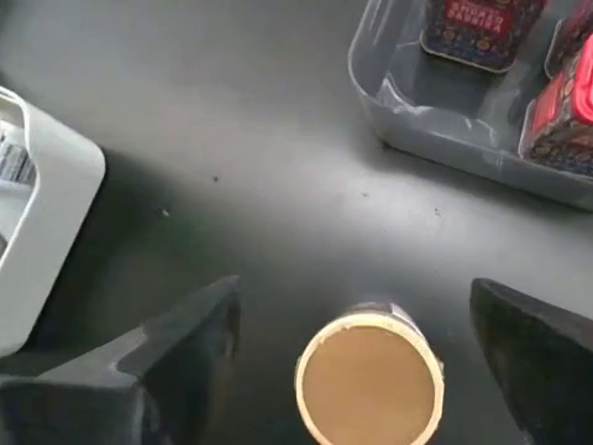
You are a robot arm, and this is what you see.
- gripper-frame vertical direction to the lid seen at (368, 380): down
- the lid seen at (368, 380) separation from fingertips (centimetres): 5.8
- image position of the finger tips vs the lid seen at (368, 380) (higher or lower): higher
